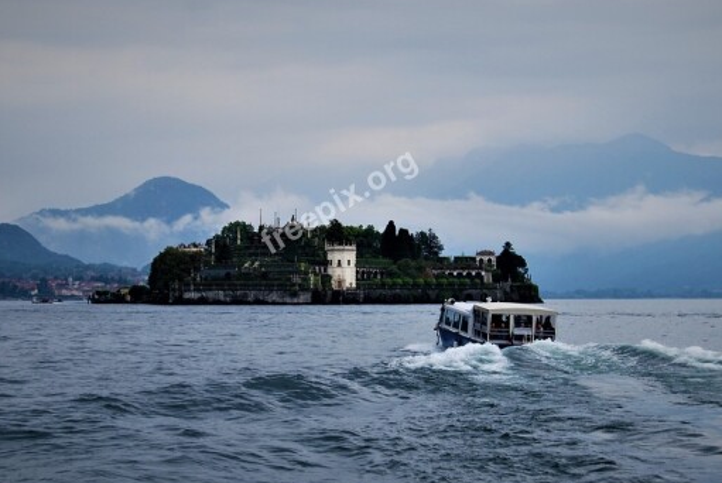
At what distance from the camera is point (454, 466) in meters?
18.0

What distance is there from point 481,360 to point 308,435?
73.6 feet

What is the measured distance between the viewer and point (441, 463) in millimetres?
18366

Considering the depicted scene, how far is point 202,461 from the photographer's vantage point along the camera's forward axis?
1853cm

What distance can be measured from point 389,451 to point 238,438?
3832 mm

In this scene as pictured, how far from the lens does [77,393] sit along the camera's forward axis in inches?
1195

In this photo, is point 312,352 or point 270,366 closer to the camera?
point 270,366

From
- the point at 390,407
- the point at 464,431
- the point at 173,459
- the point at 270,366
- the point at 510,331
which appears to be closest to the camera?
the point at 173,459

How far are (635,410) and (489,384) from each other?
7961 mm

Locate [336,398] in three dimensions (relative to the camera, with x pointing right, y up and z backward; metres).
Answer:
(-0.79, -5.18, -30.26)

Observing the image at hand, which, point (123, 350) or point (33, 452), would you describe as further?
point (123, 350)

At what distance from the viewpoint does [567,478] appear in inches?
657

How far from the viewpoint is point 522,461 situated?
60.7 feet

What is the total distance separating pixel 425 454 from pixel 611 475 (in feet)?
13.8

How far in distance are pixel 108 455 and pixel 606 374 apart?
23.8 m

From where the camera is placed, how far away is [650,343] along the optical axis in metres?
49.5

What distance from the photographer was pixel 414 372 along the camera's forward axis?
39.5 m

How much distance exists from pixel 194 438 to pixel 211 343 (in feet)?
135

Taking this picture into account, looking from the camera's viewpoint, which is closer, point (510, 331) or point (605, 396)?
point (605, 396)

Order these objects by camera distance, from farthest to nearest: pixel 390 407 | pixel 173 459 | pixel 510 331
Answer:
pixel 510 331, pixel 390 407, pixel 173 459

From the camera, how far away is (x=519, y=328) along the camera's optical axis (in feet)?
169

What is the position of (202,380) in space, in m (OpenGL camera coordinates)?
(-5.95, -5.26, -34.78)

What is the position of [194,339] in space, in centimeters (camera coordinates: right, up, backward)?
(-1230, -728, -6821)
